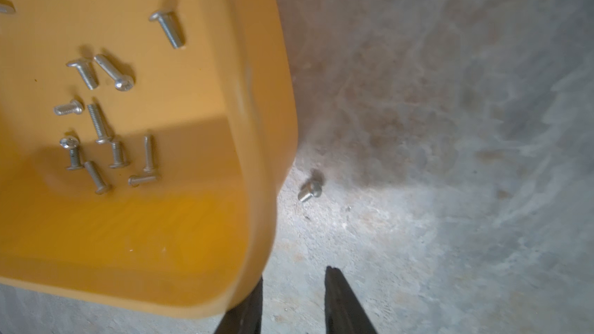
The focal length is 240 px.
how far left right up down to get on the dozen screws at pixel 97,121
Left 13.1 cm and up 3.1 cm.
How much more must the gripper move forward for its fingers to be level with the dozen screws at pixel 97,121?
About 8.1 cm.
